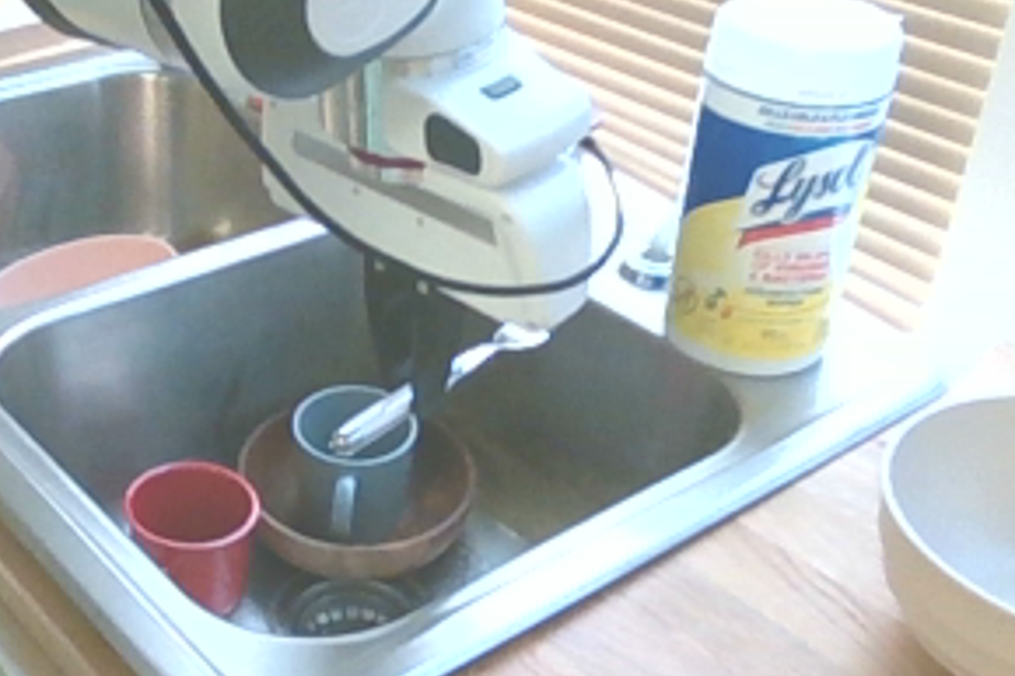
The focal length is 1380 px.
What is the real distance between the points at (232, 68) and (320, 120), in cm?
16.5
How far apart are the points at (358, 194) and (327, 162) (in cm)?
2.4
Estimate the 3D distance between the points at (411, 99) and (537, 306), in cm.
10.7
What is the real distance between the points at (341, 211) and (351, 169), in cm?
2.9
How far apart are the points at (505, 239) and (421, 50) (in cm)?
9.1
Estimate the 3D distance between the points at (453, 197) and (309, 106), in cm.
9.6
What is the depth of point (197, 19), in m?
0.507
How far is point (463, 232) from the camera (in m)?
0.635
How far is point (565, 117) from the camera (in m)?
0.583
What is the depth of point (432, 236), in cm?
65.4
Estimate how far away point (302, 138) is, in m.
0.701
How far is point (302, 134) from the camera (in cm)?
69.9
